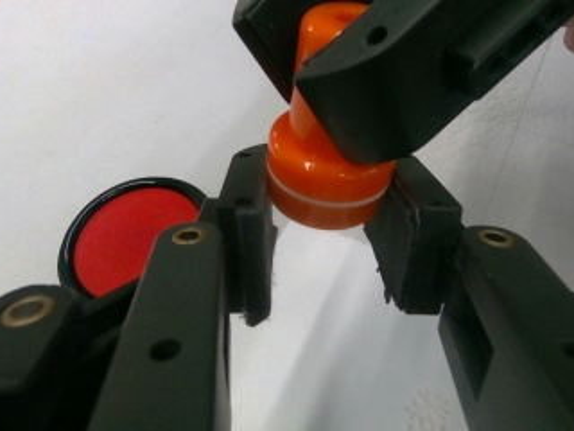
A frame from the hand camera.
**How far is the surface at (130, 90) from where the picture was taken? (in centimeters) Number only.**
24.3

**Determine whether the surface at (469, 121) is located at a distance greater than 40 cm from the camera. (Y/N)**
N.

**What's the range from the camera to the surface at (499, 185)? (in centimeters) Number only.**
18.6

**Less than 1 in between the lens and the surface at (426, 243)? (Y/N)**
N.

